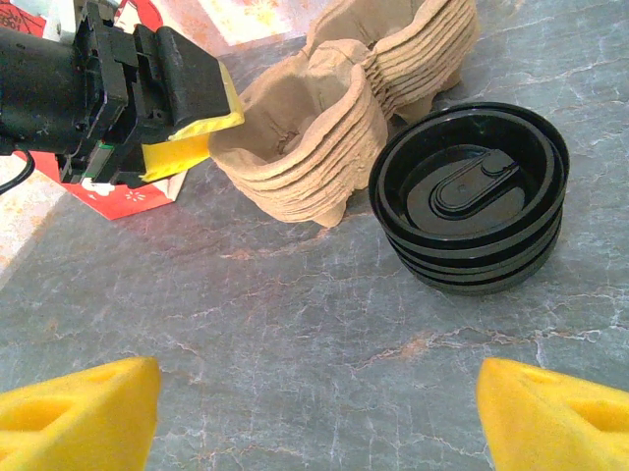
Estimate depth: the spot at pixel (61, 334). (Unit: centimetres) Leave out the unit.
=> 38.0
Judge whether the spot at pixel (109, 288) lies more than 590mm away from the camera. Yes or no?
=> No
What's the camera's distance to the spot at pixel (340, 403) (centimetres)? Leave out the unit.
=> 21.7
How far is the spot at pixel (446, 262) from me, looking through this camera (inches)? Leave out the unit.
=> 7.0
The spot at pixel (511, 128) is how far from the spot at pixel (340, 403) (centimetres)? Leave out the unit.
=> 17.3
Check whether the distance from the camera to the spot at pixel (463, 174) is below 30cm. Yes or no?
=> Yes
